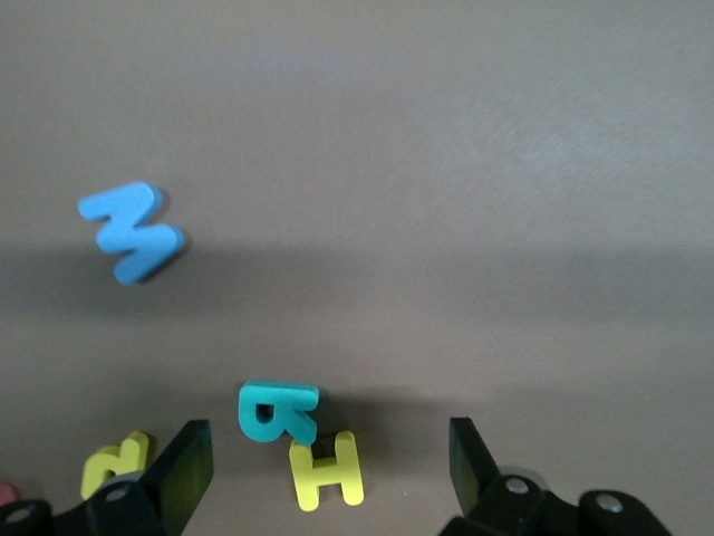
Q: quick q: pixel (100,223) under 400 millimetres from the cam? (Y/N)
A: Y
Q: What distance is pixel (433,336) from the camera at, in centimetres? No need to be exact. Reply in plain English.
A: The z-distance from the camera to pixel (433,336) is 19 centimetres.
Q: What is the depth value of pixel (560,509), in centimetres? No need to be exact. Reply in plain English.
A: The distance between the lens and pixel (560,509) is 10 centimetres.
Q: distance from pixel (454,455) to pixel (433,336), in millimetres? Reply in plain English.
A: Measured point to point, pixel (454,455) and pixel (433,336) are 57 millimetres apart.
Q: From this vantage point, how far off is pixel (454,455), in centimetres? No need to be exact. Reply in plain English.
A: Pixel (454,455) lies at roughly 14 centimetres from the camera.
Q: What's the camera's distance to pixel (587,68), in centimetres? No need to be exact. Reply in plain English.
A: The range from the camera to pixel (587,68) is 17 centimetres.
